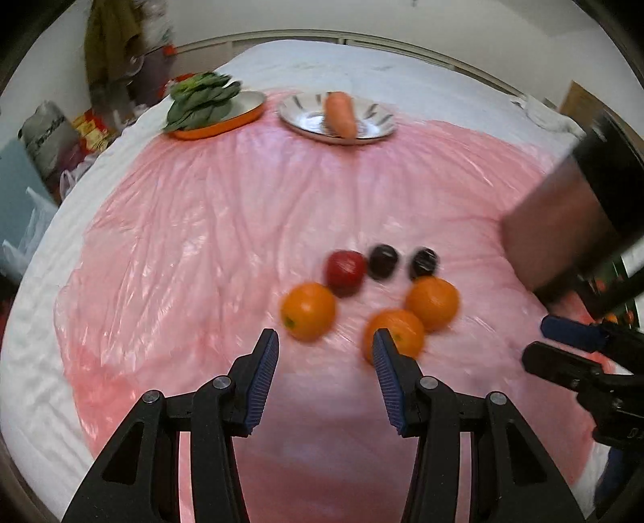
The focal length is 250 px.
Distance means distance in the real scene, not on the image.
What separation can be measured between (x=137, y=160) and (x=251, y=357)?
35.0 centimetres

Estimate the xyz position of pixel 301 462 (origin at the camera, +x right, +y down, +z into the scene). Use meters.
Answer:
(-0.013, 0.115, 0.116)

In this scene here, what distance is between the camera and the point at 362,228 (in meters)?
0.22

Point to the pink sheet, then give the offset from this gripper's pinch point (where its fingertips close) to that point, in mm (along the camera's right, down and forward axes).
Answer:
(201, 225), offset (-107, -76, 66)

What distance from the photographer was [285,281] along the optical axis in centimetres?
18.6

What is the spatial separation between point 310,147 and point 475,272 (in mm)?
241

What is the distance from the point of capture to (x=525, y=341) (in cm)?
17.0

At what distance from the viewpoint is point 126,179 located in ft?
0.76

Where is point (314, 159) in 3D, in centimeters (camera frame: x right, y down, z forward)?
(-1.0, -13.1, 26.6)

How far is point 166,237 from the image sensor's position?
18.7cm

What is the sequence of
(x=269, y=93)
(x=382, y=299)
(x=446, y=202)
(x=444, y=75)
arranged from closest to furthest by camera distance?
1. (x=382, y=299)
2. (x=446, y=202)
3. (x=269, y=93)
4. (x=444, y=75)

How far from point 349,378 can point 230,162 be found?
0.24 m

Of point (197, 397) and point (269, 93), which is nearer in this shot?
point (197, 397)

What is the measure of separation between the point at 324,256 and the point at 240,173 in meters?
0.13

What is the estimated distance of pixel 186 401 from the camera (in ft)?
0.23

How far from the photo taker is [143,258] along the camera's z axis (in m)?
0.18

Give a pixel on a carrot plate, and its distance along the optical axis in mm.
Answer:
[374, 124], 352 mm

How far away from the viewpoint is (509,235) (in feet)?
0.81

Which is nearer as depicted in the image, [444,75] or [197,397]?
[197,397]
